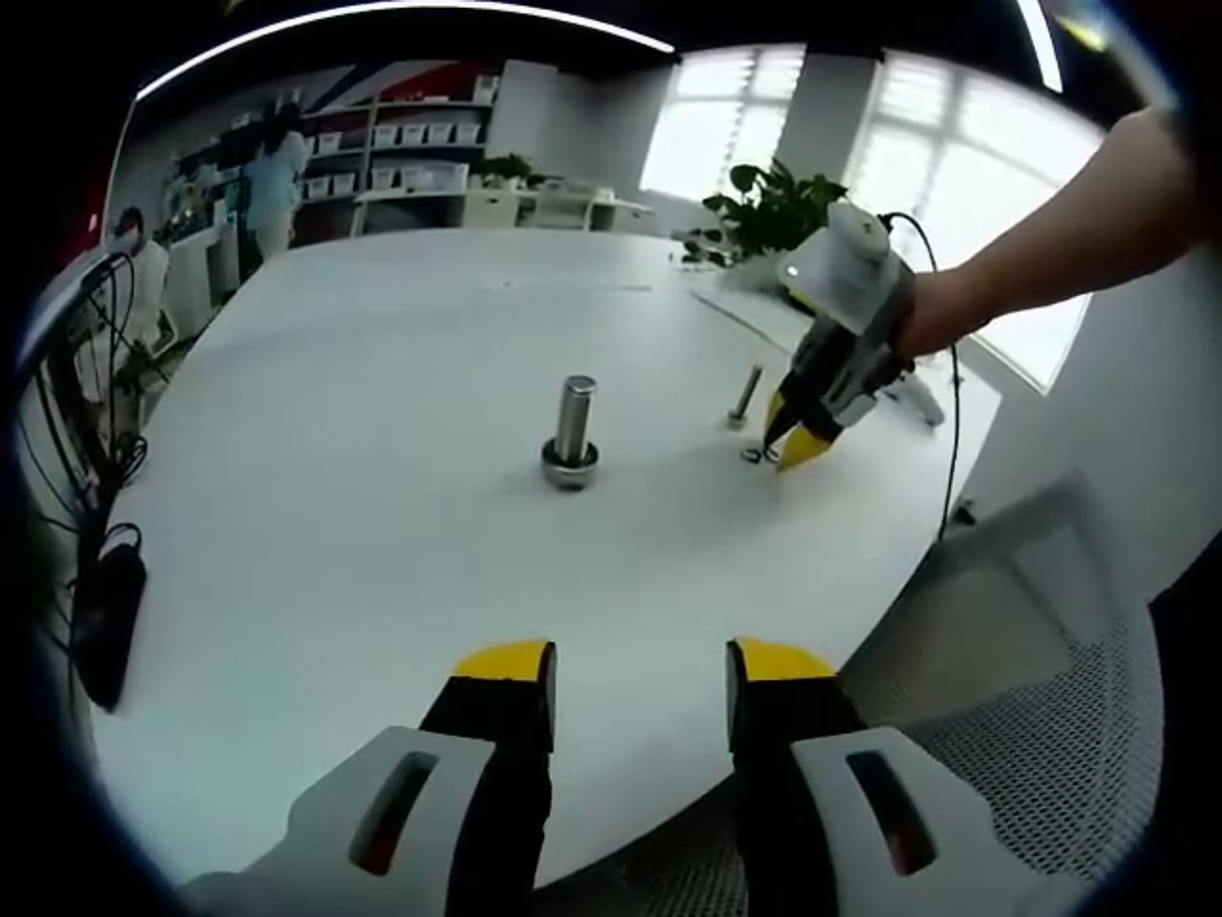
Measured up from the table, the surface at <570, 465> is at 2 cm.
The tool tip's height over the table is 6 cm.
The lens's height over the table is 18 cm.
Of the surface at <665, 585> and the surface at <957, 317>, the surface at <665, 585> is lower.
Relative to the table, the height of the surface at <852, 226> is 20 cm.
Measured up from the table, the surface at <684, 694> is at 0 cm.
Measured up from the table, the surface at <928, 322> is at 16 cm.
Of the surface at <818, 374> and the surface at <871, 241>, the surface at <871, 241> is higher.
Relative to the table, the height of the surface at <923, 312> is 17 cm.
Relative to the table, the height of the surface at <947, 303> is 18 cm.
